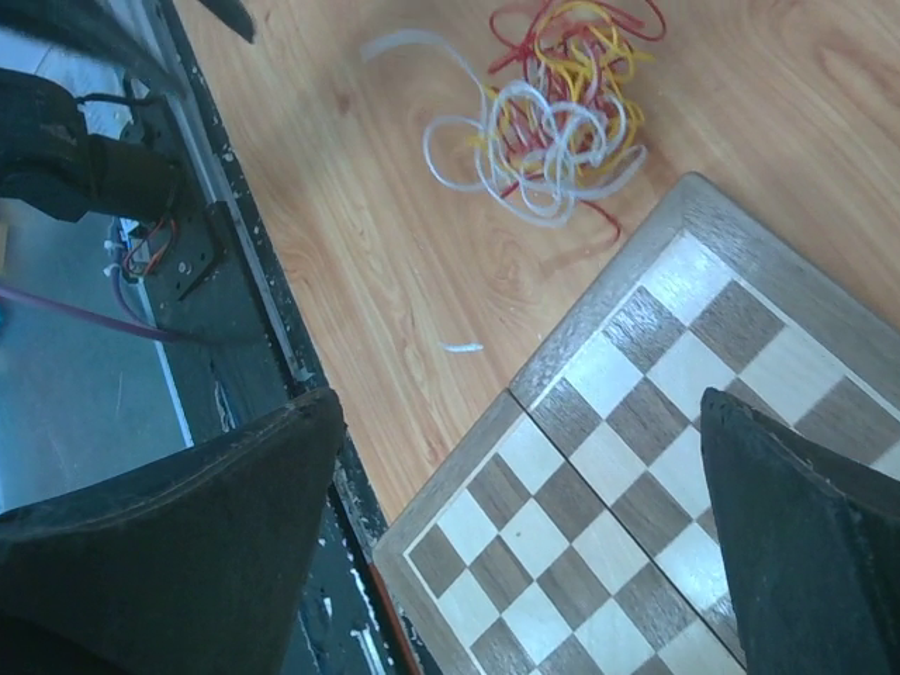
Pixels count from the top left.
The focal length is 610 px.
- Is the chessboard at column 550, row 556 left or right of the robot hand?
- I'd say right.
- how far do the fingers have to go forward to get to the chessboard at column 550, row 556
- Estimated 2.7 cm.
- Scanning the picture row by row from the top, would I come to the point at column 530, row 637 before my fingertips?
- No.
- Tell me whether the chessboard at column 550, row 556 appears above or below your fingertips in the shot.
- The chessboard at column 550, row 556 appears below the fingertips in the shot.
